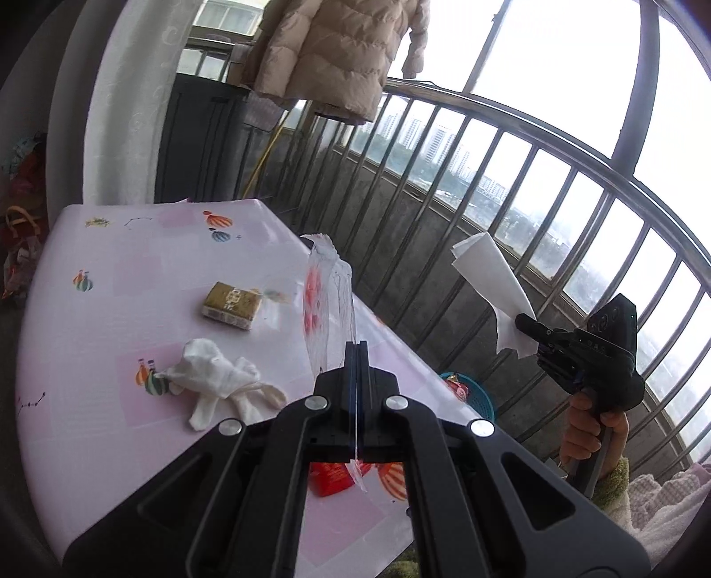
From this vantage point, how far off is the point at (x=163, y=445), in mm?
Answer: 169 millimetres.
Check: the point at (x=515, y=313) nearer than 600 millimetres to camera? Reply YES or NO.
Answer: YES.
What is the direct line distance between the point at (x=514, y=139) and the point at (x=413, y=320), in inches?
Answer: 32.0 inches.
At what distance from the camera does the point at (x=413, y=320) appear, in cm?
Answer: 111.2 centimetres.
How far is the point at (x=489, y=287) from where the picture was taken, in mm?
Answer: 245 millimetres.
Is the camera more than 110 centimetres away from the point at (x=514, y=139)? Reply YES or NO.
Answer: NO.
